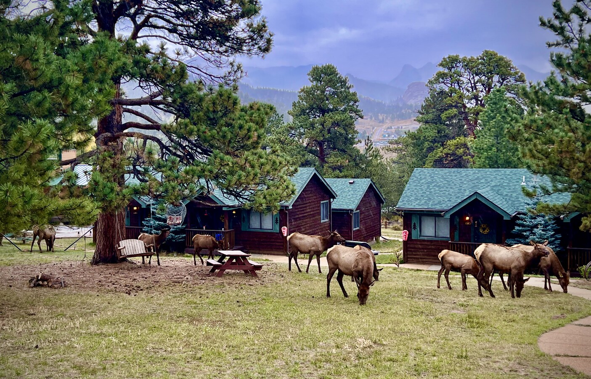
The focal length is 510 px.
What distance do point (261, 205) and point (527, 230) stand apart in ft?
43.6

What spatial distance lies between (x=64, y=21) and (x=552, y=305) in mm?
14380

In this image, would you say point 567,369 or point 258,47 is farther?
point 258,47

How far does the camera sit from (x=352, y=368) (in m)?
8.42

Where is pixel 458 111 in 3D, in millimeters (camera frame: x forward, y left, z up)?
(61406, -19749, 9466)

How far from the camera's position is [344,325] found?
11.1 metres

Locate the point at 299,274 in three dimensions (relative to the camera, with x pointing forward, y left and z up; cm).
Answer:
(1878, -16, -316)

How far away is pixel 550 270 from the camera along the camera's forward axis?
1647cm

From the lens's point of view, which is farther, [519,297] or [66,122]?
[519,297]

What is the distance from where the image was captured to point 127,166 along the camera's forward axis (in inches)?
629

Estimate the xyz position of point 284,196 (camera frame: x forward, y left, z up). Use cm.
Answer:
(1781, 40, -26)

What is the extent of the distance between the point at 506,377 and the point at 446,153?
171 feet

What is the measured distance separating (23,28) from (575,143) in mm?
15687

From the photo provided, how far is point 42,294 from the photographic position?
13602 mm

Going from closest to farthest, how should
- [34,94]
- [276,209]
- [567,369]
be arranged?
[567,369], [34,94], [276,209]

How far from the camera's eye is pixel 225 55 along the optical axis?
19.3 meters

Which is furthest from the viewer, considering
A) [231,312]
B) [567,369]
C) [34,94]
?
[231,312]

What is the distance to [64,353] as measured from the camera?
8867 mm

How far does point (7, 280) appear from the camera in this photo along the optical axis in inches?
612

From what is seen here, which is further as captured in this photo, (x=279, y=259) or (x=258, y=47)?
(x=279, y=259)

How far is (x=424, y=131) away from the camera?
2352 inches

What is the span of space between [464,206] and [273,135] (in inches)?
1295

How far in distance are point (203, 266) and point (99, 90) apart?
919cm
